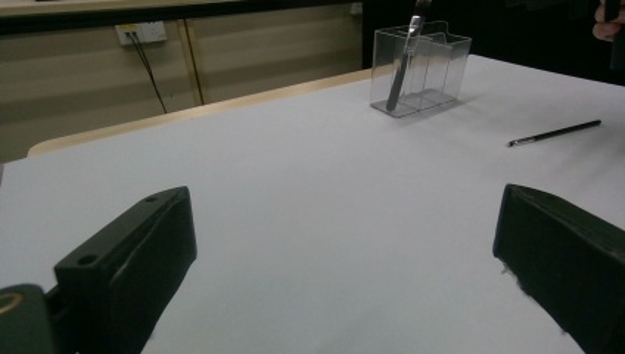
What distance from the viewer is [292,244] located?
9.43 inches

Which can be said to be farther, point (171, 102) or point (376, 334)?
point (171, 102)

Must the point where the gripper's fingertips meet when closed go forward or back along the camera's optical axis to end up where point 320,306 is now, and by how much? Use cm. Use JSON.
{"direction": "forward", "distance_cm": 8.3}

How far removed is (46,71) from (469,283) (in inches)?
57.44

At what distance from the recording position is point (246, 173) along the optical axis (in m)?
0.318

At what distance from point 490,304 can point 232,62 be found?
150.3cm

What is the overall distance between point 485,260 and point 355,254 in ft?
0.297

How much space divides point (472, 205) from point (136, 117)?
143.0cm

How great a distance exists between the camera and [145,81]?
4.314 feet

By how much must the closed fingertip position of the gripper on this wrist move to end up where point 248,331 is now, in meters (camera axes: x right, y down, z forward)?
(-0.047, 0.081, 0.071)

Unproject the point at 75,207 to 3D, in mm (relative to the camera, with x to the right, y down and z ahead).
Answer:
(-209, 26, 280)

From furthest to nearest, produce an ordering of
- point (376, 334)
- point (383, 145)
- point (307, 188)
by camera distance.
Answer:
point (383, 145)
point (307, 188)
point (376, 334)

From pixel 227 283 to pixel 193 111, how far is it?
0.370 meters

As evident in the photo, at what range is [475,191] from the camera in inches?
11.41

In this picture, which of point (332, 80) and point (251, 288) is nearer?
point (251, 288)

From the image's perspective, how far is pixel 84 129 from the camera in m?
1.269

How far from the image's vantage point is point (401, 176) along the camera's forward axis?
1.020ft

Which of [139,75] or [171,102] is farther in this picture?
[171,102]

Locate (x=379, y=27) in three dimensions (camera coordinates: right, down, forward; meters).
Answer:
(0.287, -0.649, 1.377)

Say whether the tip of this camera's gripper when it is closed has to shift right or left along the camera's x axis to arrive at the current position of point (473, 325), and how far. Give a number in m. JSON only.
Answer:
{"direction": "right", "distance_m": 0.084}

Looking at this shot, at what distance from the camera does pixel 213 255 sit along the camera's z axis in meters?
0.232

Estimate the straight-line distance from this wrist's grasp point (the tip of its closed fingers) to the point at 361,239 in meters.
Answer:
0.137

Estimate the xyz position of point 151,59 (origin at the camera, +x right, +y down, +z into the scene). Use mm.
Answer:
(-659, -479, 1294)

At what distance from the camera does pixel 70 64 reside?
1.149 metres

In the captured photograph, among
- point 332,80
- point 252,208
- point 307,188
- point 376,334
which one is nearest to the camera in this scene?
point 376,334

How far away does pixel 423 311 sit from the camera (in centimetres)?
19.2

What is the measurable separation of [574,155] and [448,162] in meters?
0.137
